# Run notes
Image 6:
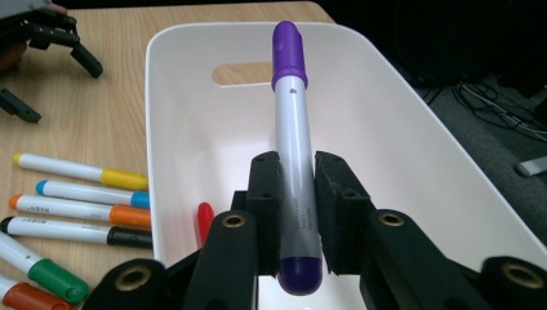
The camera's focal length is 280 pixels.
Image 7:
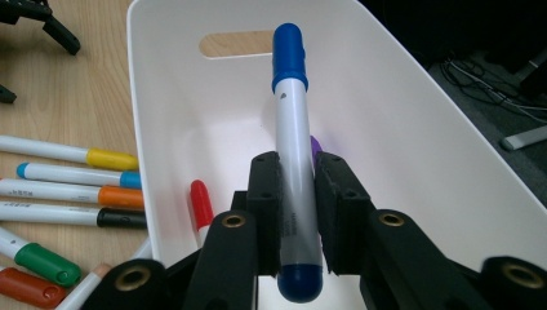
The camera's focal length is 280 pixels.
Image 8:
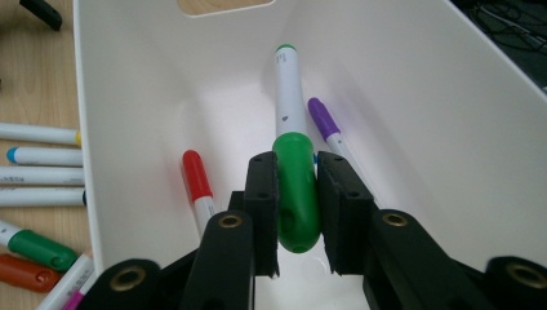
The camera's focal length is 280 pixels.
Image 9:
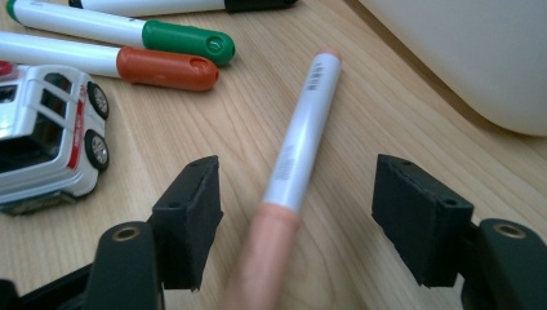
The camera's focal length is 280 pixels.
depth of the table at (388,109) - 13.7 cm
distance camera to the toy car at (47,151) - 9.2 cm
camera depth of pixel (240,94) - 14.1 cm
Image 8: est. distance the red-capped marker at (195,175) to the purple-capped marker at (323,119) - 12.8 cm
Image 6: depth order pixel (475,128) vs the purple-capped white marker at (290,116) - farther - pixel (475,128)
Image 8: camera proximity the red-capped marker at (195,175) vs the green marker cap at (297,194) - the green marker cap
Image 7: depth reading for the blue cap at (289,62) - 14.7 cm
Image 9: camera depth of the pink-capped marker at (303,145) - 11.0 cm
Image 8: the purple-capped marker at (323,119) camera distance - 26.8 cm
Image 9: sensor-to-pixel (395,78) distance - 14.7 cm
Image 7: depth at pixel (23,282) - 19.8 cm
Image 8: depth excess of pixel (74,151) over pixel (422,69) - 6.2 cm
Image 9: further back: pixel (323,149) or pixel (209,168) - pixel (323,149)
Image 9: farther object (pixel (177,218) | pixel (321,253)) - pixel (321,253)
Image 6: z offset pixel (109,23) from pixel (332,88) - 16.3 cm
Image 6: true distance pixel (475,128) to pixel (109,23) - 165.6 cm
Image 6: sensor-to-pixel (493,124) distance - 148.9 cm
